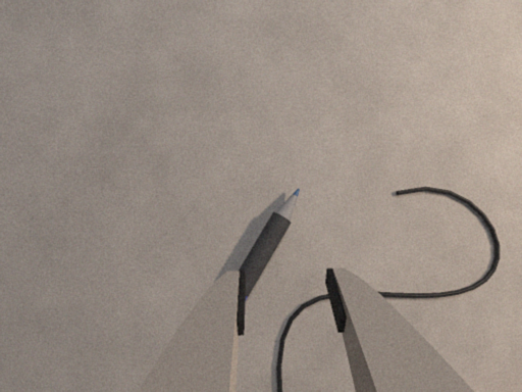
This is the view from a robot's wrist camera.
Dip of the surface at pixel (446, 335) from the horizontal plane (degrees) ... 0
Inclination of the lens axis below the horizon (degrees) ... 81
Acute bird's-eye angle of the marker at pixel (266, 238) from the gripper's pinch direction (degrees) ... 57
